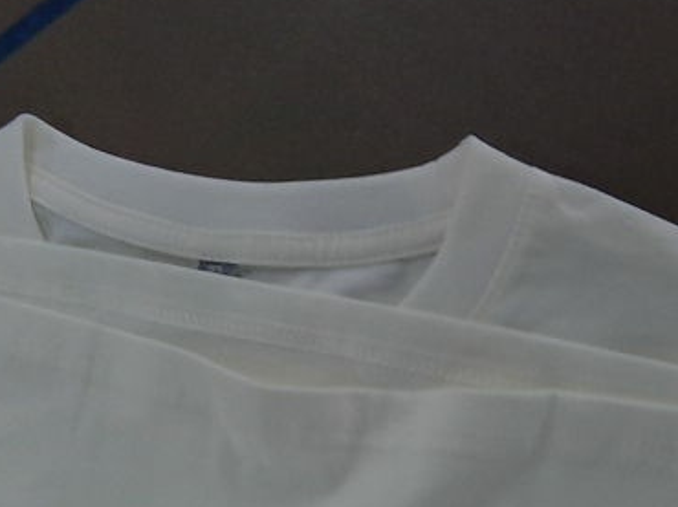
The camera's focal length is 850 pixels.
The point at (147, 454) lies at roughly 28.6 centimetres from the camera.
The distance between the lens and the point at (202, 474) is 27.9 centimetres.
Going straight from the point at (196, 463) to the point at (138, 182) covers 10.2 centimetres.
